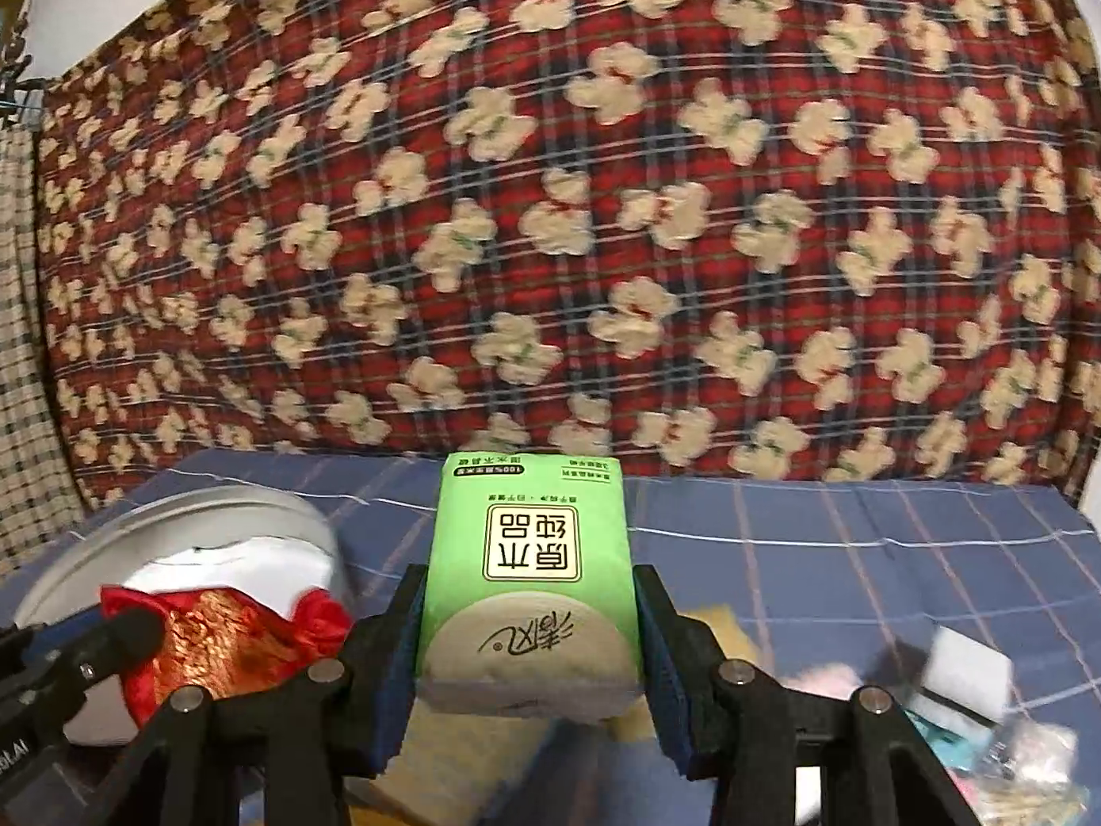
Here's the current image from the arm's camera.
Between the blue checked sheet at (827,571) and the green tissue pack, the object deeper in the scene is the blue checked sheet.
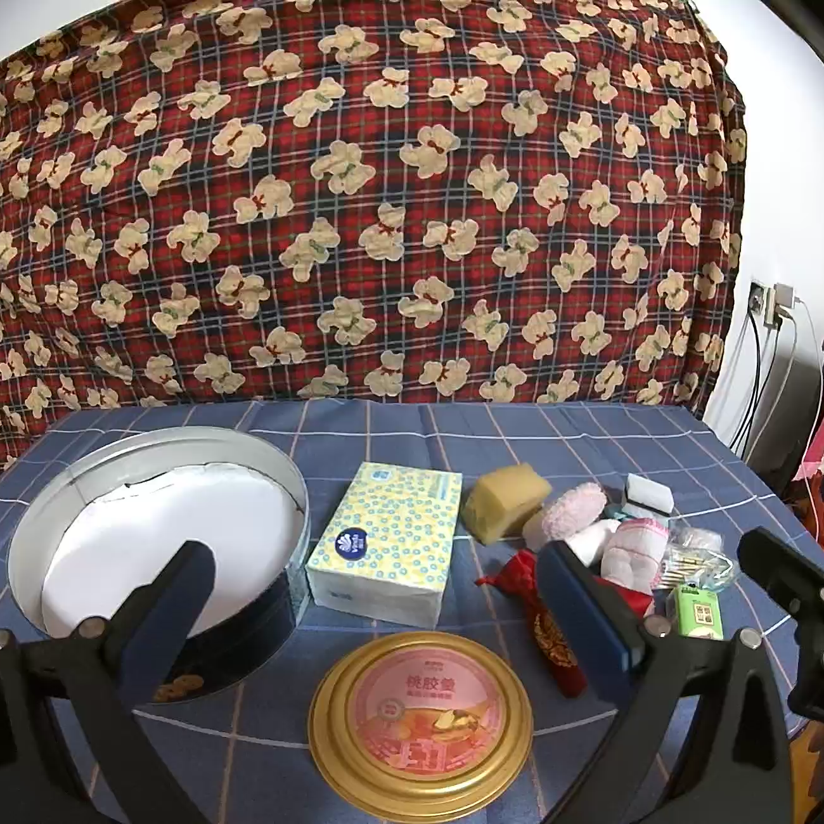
Between the round tin at (421,722) and the pink puff, the object deeper in the scene is the pink puff.
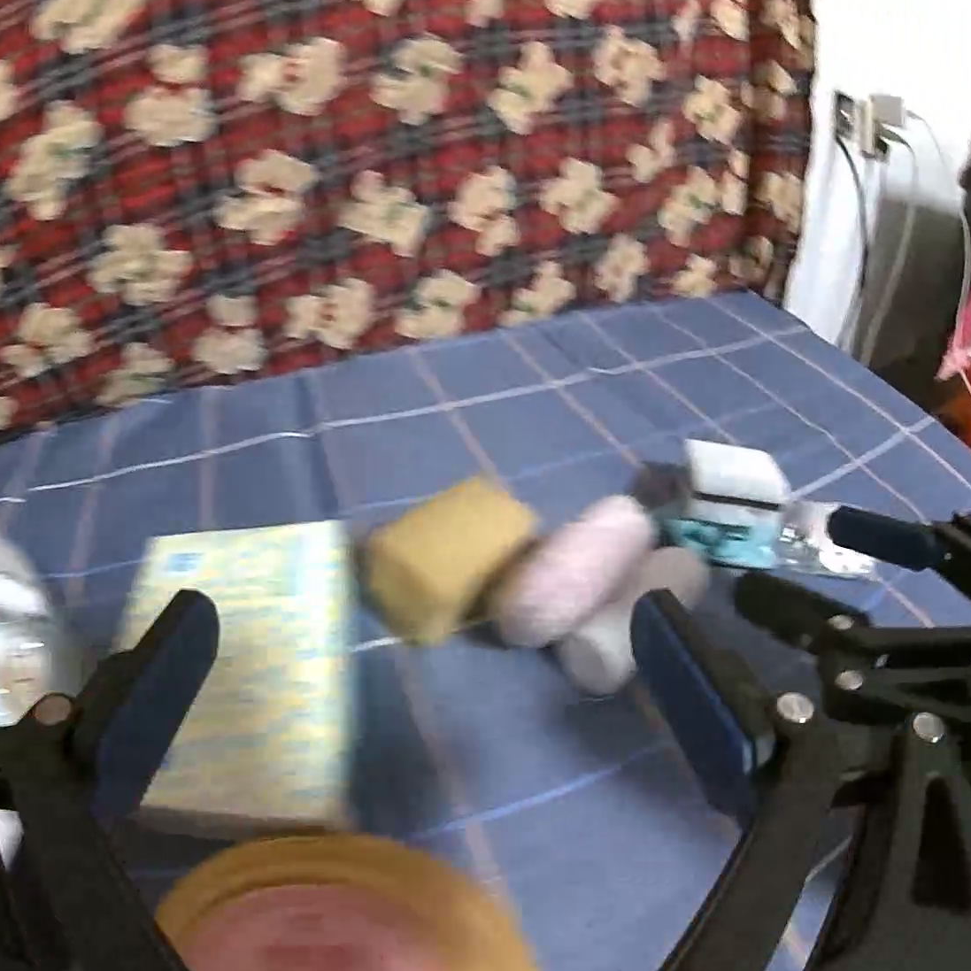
Between the tissue box at (258,757) and the yellow sponge, the object deeper in the scene is the yellow sponge.
